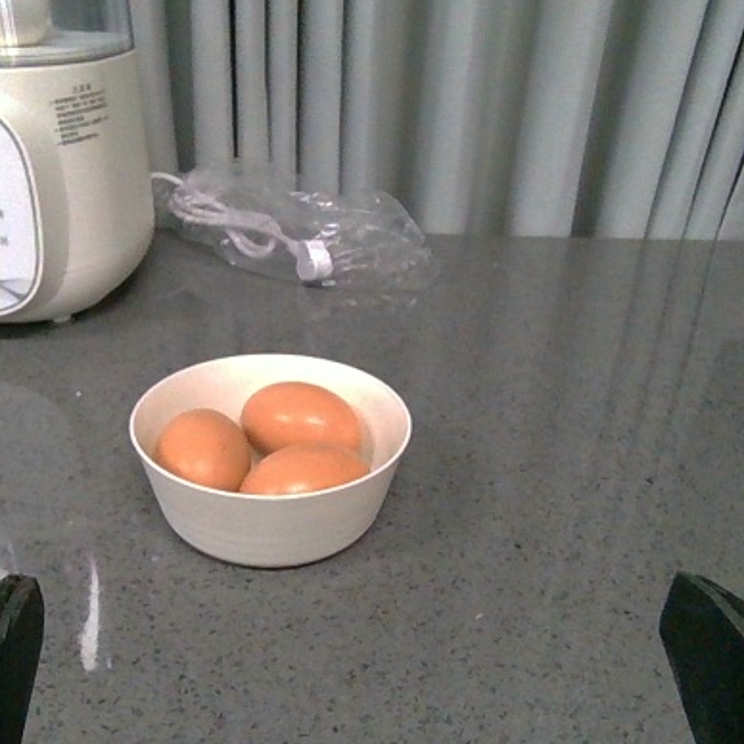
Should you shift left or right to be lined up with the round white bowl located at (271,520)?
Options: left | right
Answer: left
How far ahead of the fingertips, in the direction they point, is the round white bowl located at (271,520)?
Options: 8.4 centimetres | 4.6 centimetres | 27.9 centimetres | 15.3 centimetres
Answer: 15.3 centimetres
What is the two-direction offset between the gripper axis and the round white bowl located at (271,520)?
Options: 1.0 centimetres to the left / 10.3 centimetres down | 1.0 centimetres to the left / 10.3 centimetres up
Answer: 1.0 centimetres to the left / 10.3 centimetres down
